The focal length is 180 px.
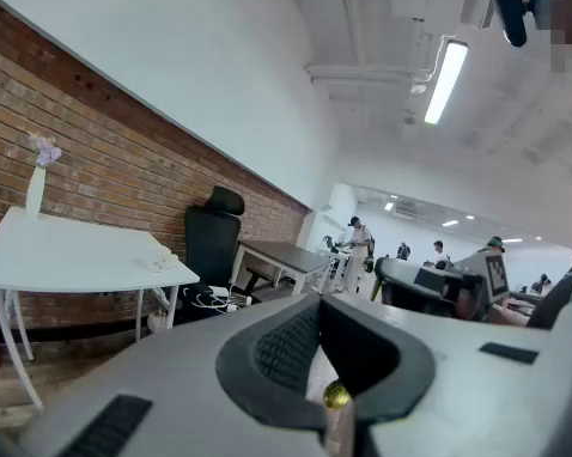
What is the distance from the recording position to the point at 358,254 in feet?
11.507

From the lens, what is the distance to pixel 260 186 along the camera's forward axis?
197.5cm

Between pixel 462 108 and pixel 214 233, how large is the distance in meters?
3.473

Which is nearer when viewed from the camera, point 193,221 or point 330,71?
point 193,221

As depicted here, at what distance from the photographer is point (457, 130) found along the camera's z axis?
1.935m

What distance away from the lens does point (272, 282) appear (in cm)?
295.7

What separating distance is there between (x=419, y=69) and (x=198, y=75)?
191.3 centimetres

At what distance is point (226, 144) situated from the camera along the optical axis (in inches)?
48.97

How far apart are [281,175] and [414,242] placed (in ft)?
16.515

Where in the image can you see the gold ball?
(335, 394)

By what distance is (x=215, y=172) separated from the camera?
1427 millimetres

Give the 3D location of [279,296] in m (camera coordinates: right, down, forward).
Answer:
(-0.116, 1.031, 2.746)

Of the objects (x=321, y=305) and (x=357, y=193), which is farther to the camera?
(x=357, y=193)

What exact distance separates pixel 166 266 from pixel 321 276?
3.141 meters

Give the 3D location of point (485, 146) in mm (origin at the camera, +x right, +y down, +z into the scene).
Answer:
(3594, -1420, 1869)

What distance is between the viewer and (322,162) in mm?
2927

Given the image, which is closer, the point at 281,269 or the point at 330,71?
the point at 330,71

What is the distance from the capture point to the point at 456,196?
7.421ft
